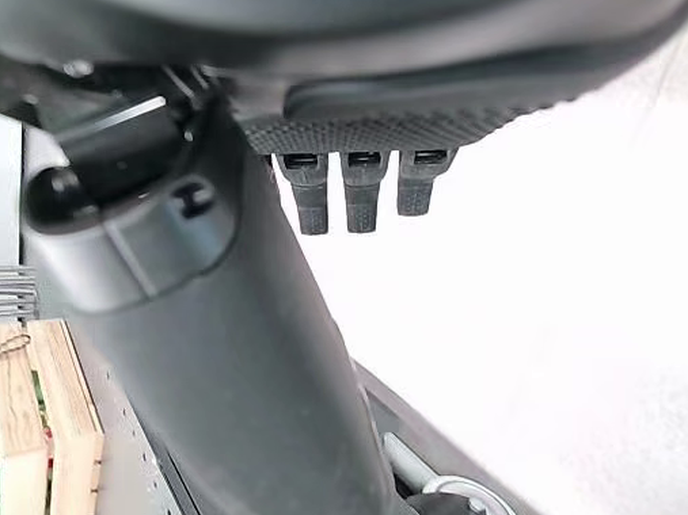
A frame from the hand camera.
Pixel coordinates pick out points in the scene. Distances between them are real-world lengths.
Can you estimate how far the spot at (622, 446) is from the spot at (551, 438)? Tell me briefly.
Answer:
~2.8 in
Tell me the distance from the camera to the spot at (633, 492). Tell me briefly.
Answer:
Maybe 18.3 in.
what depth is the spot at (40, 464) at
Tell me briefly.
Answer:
Depth: 23.3 in.
